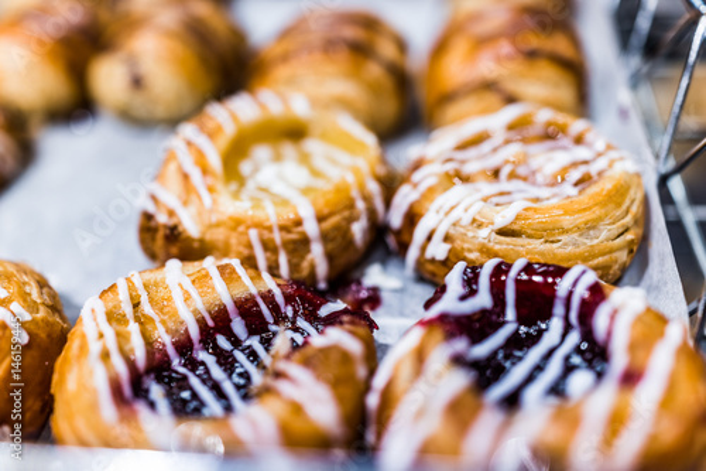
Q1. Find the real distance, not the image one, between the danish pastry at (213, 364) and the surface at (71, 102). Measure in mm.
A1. 229 mm

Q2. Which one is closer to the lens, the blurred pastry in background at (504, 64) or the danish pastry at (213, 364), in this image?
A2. the danish pastry

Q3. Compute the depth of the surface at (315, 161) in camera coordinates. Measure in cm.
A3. 38 cm

